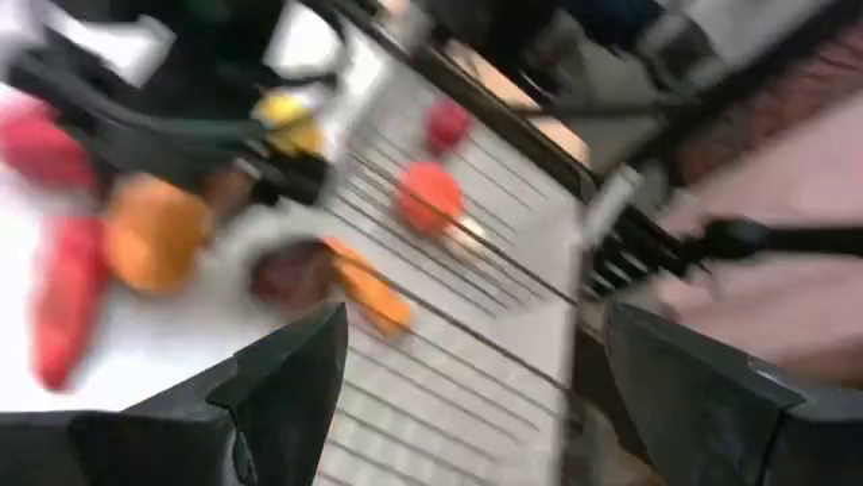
1. Before the grasp: does the red round fruit at 448,120 fit within a 0.03 metres grip aperture? (yes/no)
No.
2. I want to know how far the red round fruit at 448,120 is from the camera.
About 0.576 metres.
